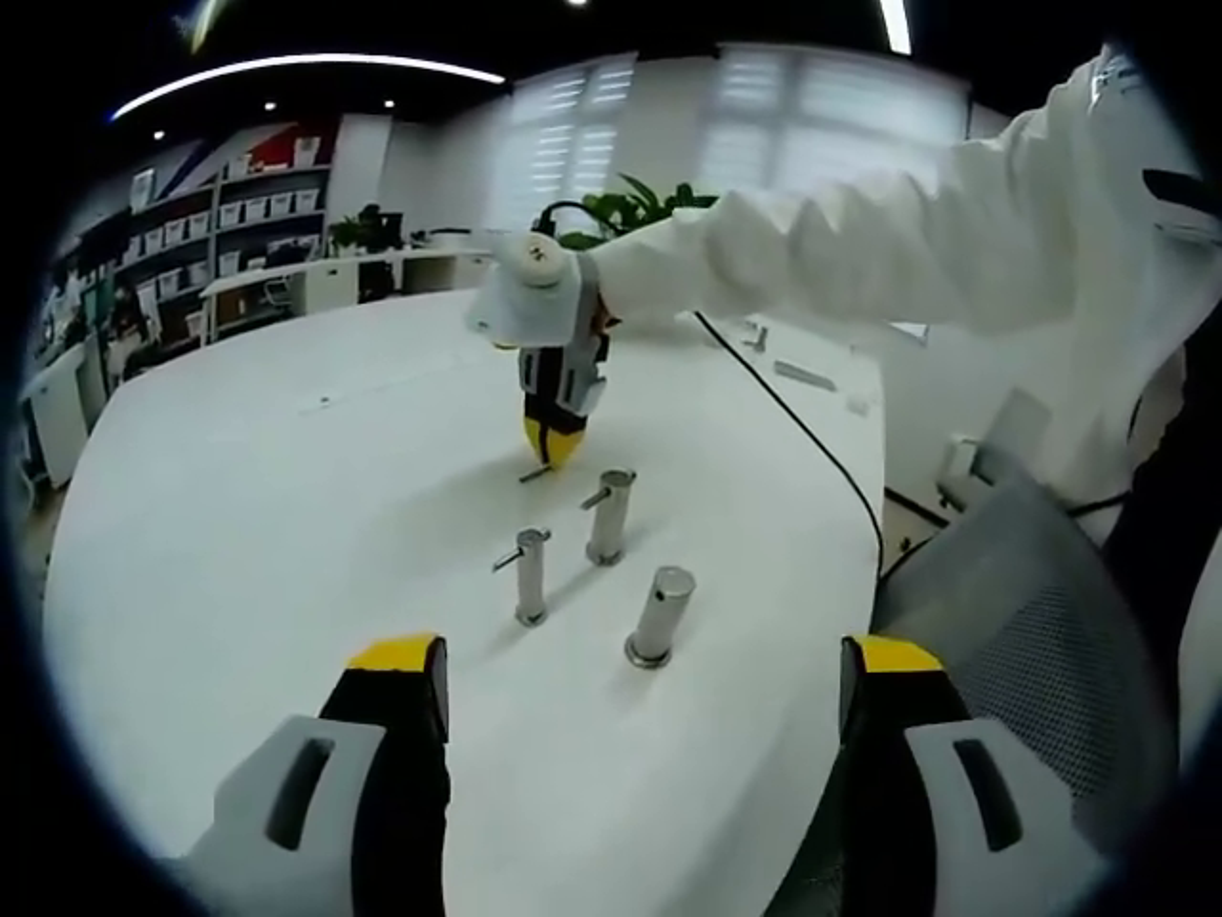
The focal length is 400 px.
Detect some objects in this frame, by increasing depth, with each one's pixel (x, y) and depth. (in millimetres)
1. metal cylinder: [650, 644]; 201 mm
2. metal cylinder: [604, 547]; 265 mm
3. green potted plant: [615, 214]; 780 mm

